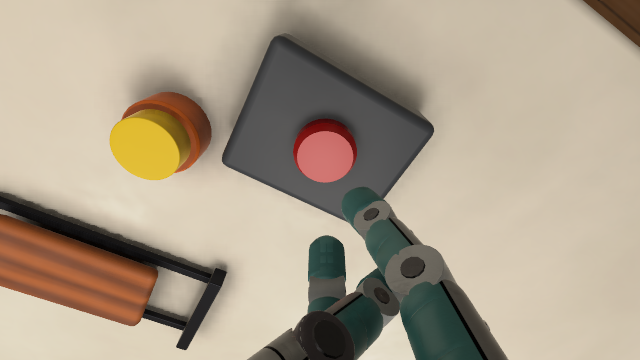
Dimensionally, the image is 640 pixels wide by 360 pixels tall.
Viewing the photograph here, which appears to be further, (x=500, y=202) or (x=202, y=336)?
(x=202, y=336)

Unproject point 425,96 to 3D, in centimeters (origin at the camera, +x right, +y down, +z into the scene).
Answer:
(9.9, -7.8, 27.8)

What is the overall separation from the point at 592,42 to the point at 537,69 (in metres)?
0.045

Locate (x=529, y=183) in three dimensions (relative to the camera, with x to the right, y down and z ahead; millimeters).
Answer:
(227, 4, 321)

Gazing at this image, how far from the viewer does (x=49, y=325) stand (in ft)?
1.458

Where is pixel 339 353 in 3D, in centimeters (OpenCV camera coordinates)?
(0.4, 3.9, 6.6)

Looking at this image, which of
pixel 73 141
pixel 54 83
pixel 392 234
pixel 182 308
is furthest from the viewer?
pixel 182 308

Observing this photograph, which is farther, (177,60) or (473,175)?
(473,175)

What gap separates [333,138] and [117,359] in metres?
0.539

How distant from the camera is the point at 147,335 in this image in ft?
1.489

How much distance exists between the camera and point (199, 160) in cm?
31.1

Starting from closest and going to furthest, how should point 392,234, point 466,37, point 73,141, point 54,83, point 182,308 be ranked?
point 392,234 < point 466,37 < point 54,83 < point 73,141 < point 182,308

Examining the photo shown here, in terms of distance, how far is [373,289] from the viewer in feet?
0.301

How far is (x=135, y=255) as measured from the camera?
0.359m

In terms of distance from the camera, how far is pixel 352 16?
247 millimetres

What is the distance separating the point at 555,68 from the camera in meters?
0.265

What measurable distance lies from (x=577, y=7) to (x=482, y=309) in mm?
370

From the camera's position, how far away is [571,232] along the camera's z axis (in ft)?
1.156

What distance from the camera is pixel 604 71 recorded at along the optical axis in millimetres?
266

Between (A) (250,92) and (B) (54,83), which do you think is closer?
(A) (250,92)

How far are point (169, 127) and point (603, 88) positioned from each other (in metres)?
0.387

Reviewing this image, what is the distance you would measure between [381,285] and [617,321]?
55.6cm

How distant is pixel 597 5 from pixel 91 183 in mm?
1532
